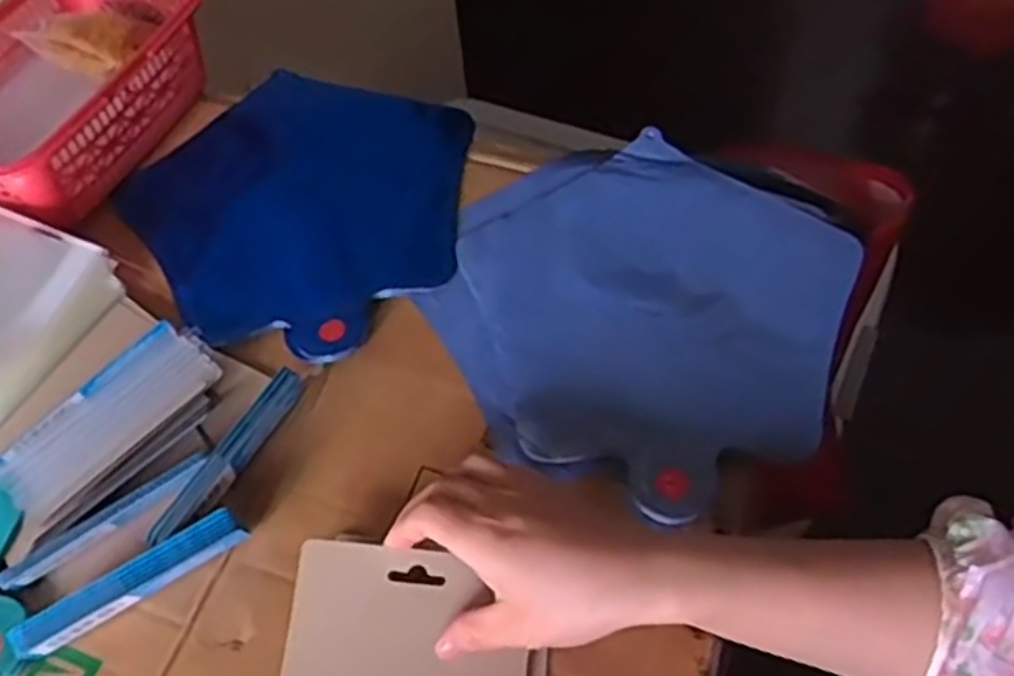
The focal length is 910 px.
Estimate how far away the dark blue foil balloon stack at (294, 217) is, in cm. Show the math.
Opposite edges: (113, 206), (459, 206)
True size ≈ 22.8 cm
Apparent size = 459 - 113 = 346 px
Depth = focal length × true size / apparent size = 910 × 22.8 / 346 = 60.0 cm
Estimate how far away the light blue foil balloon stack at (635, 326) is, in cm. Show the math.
Opposite edges: (456, 238), (826, 400)
True size ≈ 24.4 cm
Apparent size = √((826 - 456)² + (400 - 238)²) = 404 px
Depth = focal length × true size / apparent size = 910 × 24.4 / 404 = 55.0 cm
